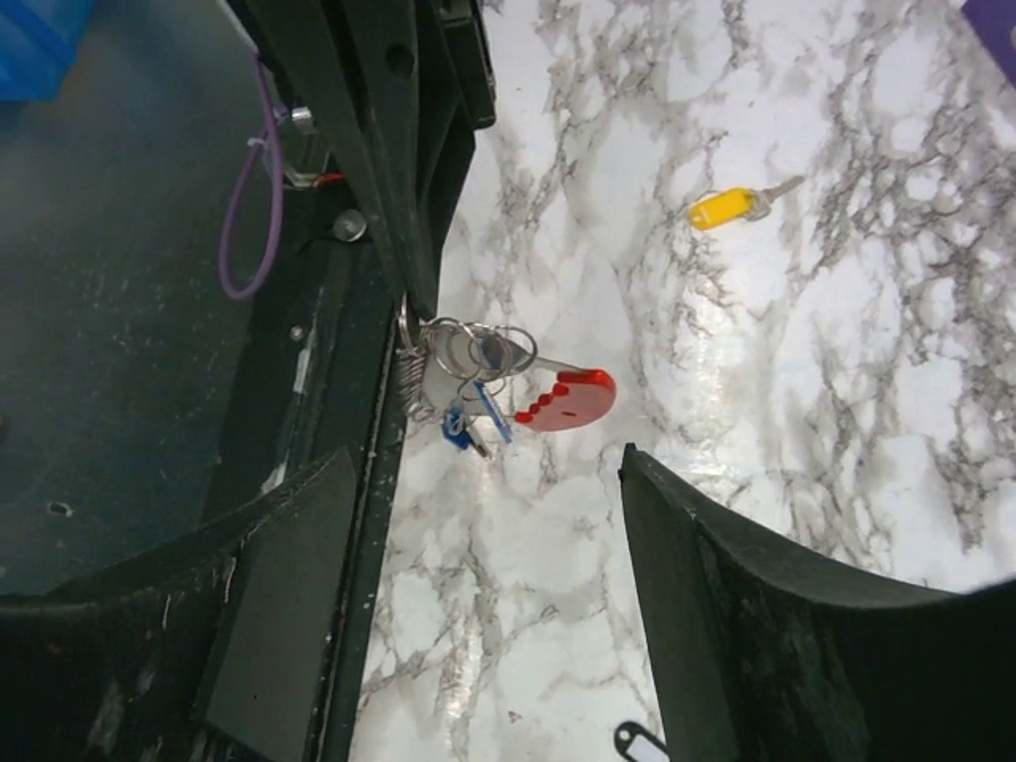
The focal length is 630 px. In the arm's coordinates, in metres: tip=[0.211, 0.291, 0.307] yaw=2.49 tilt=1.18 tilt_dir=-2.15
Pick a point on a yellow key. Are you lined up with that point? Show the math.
Yellow key: pixel (735, 202)
Going straight down, the gripper lands at: (579, 538)
Offset right in the image ~ 0.128 m
Offset up in the image ~ 0.242 m
Image right, in the arm's axes = (cos(yaw), sin(yaw)) = (cos(2.49), sin(2.49)) = (-0.795, 0.606)
Image up, in the arm's axes = (-sin(yaw), cos(yaw)) = (-0.606, -0.795)
Move = offset right * image right + offset up * image up = 0.128 * (-0.795, 0.606) + 0.242 * (-0.606, -0.795) = (-0.248, -0.115) m
New position = tip + move = (0.211, 0.291) + (-0.248, -0.115) = (-0.037, 0.176) m
Distance to move = sqrt((-0.248)**2 + (-0.115)**2) = 0.273 m
Lined up (within 0.02 m)? 0.273 >= 0.02, so no
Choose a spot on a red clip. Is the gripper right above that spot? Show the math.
Red clip: pixel (583, 396)
Going straight down, the gripper lands at: (579, 538)
Offset right in the image ~ 0.019 m
Offset up in the image ~ 0.043 m
Image right, in the arm's axes = (cos(yaw), sin(yaw)) = (cos(2.49), sin(2.49)) = (-0.795, 0.606)
Image up, in the arm's axes = (-sin(yaw), cos(yaw)) = (-0.606, -0.795)
Move = offset right * image right + offset up * image up = 0.019 * (-0.795, 0.606) + 0.043 * (-0.606, -0.795) = (-0.041, -0.023) m
New position = tip + move = (0.211, 0.291) + (-0.041, -0.023) = (0.170, 0.268) m
Distance to move = sqrt((-0.041)**2 + (-0.023)**2) = 0.047 m
Lined up (within 0.02 m)? 0.047 >= 0.02, so no
